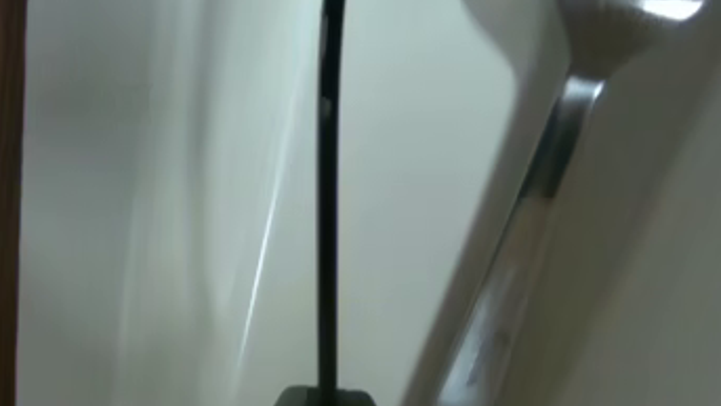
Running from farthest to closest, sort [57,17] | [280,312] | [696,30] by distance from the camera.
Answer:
1. [280,312]
2. [696,30]
3. [57,17]

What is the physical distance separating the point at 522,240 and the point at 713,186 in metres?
0.04

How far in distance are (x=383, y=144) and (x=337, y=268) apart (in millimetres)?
32

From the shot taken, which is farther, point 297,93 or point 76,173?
point 297,93

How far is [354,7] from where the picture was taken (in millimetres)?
131

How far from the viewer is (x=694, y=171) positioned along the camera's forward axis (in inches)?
5.10

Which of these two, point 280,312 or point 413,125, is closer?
point 413,125

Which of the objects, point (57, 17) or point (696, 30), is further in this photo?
point (696, 30)

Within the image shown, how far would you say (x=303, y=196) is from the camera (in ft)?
0.49

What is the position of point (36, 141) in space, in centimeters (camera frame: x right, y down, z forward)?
(-4.8, -0.9, 9.9)

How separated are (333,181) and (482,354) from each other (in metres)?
0.05

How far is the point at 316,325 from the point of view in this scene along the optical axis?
16.3 cm

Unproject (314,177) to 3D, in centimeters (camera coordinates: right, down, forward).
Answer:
(-1.0, -0.6, 14.7)

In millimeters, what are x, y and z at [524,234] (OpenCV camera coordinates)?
(33, 6, 142)

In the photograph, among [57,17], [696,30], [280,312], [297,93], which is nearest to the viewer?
[57,17]

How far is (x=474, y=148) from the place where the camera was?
0.14m

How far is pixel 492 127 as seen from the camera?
134 mm

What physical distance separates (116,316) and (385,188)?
0.06 meters

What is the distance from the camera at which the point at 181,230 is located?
0.463 feet

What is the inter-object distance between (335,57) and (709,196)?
0.07 metres

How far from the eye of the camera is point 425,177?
0.464 ft

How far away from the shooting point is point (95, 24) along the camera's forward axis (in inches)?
3.55

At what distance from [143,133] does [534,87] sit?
7.3 cm
